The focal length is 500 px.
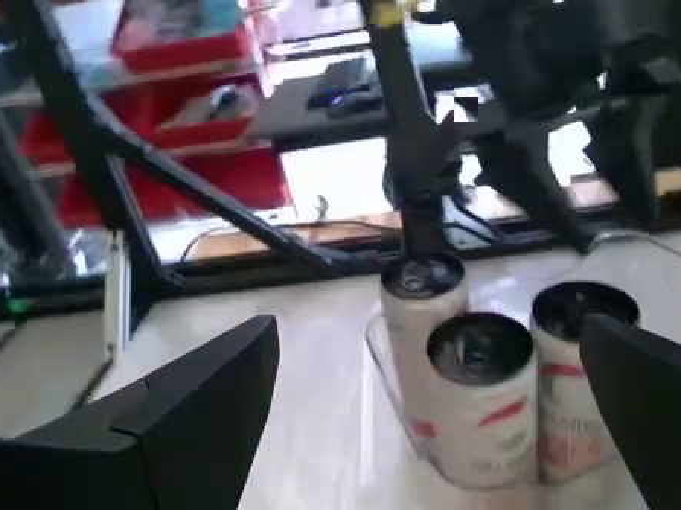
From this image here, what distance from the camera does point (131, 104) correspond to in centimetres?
240.6

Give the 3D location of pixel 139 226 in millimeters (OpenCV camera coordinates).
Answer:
(-242, -36, 622)

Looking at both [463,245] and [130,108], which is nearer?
[463,245]

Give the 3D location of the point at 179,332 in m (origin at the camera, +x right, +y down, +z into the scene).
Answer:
(-0.191, 0.093, 0.609)

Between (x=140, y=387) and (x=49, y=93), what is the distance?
566mm

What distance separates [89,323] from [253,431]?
2.147 feet

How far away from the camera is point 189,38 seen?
88.21 inches

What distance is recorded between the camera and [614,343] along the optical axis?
8.8 cm

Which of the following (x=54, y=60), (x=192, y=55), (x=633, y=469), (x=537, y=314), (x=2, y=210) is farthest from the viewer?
(x=2, y=210)

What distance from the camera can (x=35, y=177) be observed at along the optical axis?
250.5cm

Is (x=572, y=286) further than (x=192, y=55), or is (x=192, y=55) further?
(x=192, y=55)

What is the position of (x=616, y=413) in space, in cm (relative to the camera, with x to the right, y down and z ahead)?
(5.2, 3.0, 8.8)

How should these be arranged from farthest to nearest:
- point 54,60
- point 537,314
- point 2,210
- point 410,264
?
point 2,210
point 54,60
point 410,264
point 537,314

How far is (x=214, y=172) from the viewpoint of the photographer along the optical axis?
254.1 centimetres

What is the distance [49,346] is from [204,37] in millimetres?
1955

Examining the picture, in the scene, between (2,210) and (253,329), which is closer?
(253,329)

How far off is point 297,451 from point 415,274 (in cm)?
21.1

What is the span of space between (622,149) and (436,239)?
1.025 feet

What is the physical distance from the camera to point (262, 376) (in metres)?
0.097

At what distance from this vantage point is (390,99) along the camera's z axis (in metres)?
0.542

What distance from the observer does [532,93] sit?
282 millimetres

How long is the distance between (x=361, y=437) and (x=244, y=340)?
1.166ft

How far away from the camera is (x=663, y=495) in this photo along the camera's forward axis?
7.6 centimetres
